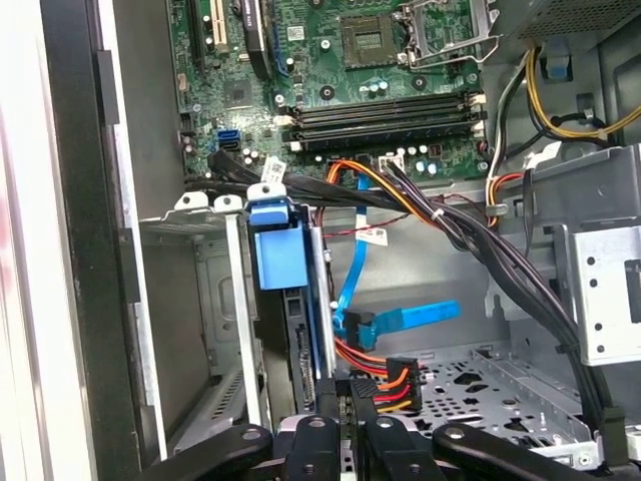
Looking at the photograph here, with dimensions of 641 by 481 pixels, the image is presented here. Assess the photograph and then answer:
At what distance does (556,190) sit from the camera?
0.238 metres

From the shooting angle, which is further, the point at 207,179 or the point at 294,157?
the point at 294,157

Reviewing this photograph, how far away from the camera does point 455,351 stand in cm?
33.5

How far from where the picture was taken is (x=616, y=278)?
17.7 centimetres

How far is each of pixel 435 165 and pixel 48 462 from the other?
0.407 metres

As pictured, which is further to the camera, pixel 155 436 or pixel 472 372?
pixel 472 372

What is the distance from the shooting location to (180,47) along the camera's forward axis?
31.7 cm

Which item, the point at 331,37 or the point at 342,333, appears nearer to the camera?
the point at 342,333

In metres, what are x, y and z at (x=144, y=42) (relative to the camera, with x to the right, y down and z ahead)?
(-0.112, -0.131, 0.255)

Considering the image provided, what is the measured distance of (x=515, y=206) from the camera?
27.9 cm

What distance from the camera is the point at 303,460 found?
0.092 m

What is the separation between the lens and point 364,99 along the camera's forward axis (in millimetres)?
319

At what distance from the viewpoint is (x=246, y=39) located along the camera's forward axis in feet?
0.826

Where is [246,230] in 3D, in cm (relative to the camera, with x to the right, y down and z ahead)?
(-3.3, -0.6, 18.2)

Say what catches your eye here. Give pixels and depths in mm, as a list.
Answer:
- disk [281, 263]: 178 mm
- power plug [394, 376]: 194 mm

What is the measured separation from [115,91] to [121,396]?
12.8 cm

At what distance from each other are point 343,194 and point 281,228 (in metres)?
0.085

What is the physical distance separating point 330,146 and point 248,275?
156mm
